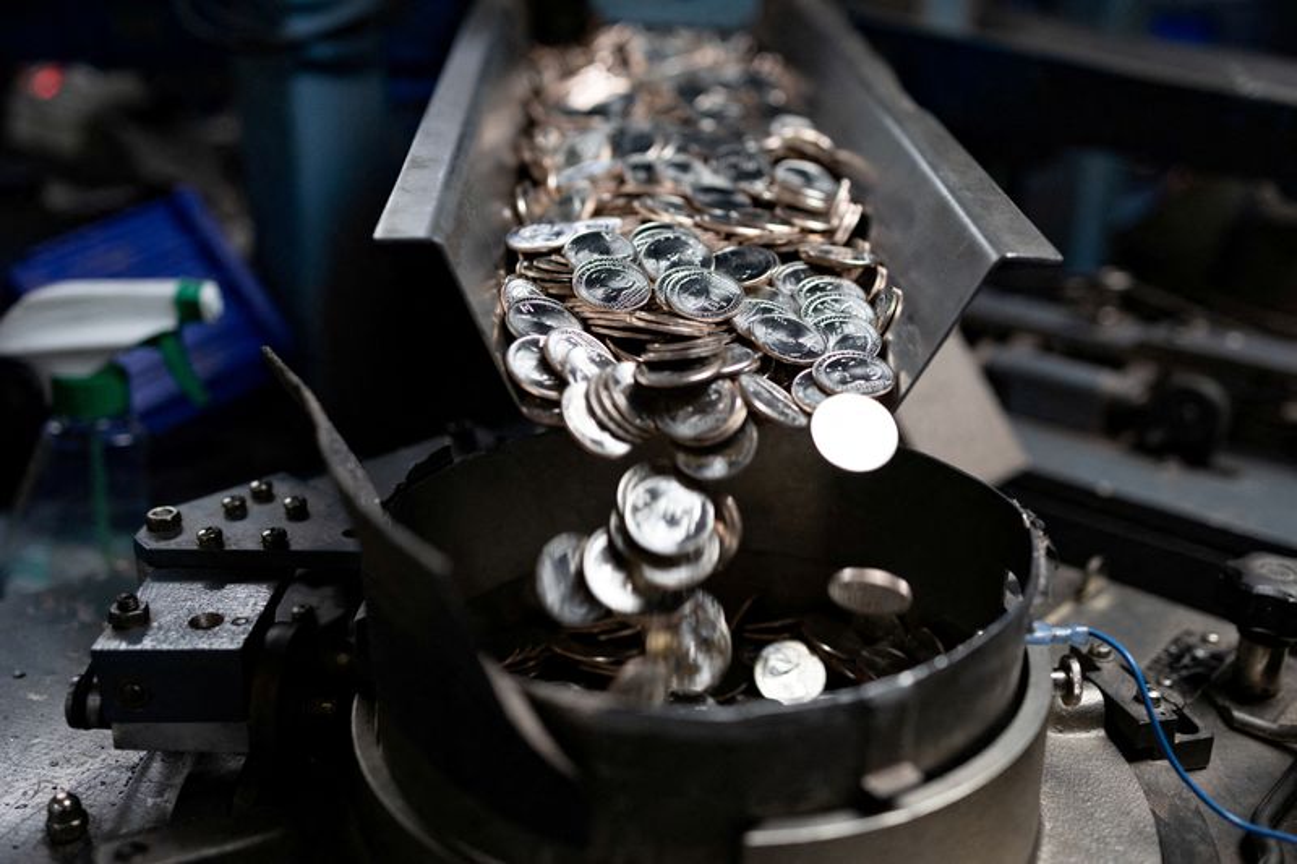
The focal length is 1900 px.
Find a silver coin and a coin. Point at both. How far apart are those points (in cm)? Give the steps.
Silver coin: at (701, 644), depth ≈ 48.1 cm
Coin: at (566, 582), depth ≈ 47.5 cm
Offset in the image plane ≈ 3.7 cm
Depth offset = 48.1 - 47.5 = 0.6 cm
Distance = √(offset in the image plane² + depth offset²) = √(3.7² + 0.6²) = 3.7 cm
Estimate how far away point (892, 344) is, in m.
0.569
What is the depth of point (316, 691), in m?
0.504
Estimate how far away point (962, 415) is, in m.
0.702
